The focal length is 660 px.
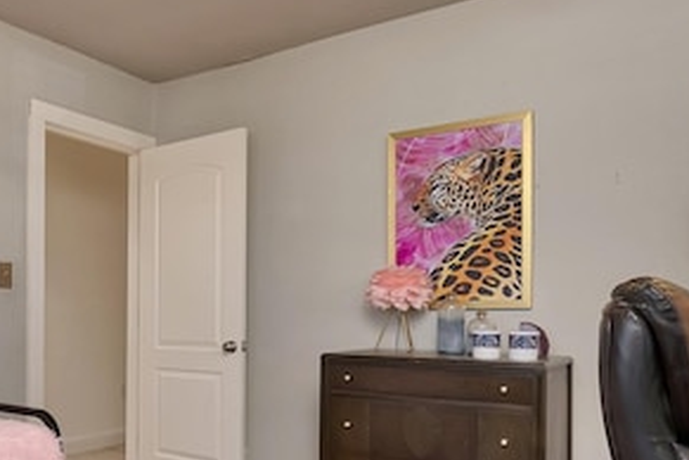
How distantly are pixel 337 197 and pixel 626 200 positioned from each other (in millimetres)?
1197

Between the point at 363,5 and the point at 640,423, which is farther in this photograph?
the point at 363,5

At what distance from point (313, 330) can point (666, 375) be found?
2.21 m

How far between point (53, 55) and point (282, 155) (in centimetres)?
128

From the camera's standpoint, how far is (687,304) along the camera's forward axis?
1.37 meters

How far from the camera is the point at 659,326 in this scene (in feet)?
4.28

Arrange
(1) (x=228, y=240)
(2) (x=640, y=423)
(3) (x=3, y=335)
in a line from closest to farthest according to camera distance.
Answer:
(2) (x=640, y=423) → (3) (x=3, y=335) → (1) (x=228, y=240)

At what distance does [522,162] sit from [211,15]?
1.50 meters

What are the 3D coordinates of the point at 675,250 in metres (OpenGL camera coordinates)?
(1.16, -0.10, -2.83)

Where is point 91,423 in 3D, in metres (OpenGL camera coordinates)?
(-1.90, -1.45, -4.57)

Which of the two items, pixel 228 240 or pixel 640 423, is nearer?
pixel 640 423

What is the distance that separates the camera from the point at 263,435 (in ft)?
11.2

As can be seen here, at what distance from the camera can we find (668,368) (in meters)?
1.30

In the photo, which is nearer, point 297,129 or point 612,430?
point 612,430

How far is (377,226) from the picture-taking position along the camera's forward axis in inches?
130

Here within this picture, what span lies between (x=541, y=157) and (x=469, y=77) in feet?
1.58

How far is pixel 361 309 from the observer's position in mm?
3280

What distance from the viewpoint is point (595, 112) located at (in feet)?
9.86

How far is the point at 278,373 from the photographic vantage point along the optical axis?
3.44 metres

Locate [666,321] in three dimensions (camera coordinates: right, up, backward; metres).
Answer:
(0.53, -0.17, -1.31)

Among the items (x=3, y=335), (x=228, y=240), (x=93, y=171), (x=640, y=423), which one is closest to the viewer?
(x=640, y=423)

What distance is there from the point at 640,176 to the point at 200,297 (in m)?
1.98

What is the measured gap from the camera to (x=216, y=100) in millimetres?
3786
